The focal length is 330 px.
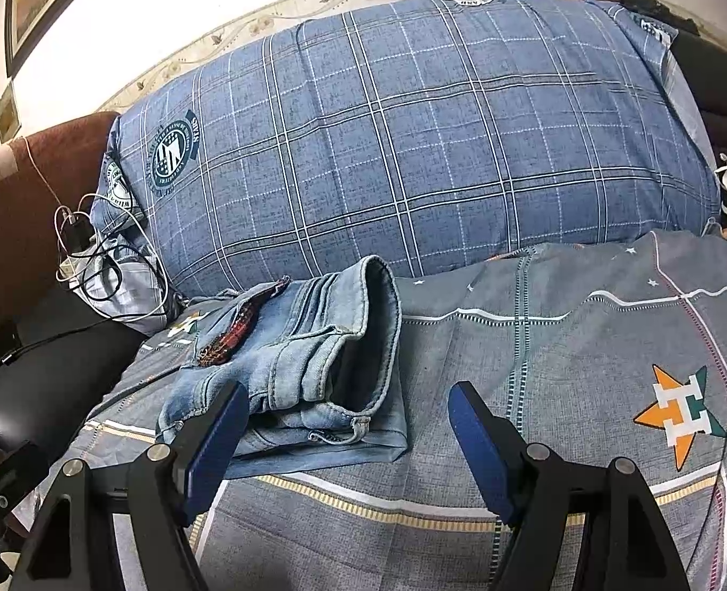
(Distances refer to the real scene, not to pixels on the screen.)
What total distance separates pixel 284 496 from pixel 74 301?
0.523 metres

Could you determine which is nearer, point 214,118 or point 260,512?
point 260,512

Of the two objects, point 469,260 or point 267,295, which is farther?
point 469,260

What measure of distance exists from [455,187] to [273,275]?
31.5cm

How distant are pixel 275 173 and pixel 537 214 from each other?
0.393m

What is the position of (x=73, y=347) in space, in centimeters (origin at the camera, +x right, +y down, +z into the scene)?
(-45.3, 8.2, 36.2)

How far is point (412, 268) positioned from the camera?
18.99 inches

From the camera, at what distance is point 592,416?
0.617 ft

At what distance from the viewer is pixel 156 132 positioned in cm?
49.2

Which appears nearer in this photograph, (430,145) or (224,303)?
(430,145)

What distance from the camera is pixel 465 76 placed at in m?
0.379

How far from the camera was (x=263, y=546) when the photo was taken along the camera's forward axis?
0.173m

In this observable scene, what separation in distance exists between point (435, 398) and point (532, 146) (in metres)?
0.369

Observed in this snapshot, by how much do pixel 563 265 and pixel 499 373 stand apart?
201 millimetres

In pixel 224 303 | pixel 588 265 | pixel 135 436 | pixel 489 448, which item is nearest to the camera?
pixel 489 448

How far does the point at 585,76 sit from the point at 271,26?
0.676 metres

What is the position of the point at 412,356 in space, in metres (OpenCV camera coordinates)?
(0.046, 0.057, 0.301)

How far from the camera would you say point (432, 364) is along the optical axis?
28.3 cm

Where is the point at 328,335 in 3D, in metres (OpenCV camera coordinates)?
(-0.021, 0.024, 0.195)

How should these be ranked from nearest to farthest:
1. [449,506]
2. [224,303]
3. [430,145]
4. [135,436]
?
[449,506]
[135,436]
[430,145]
[224,303]

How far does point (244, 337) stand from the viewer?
0.270m

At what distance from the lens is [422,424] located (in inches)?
9.13

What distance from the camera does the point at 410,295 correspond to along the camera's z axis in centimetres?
41.2
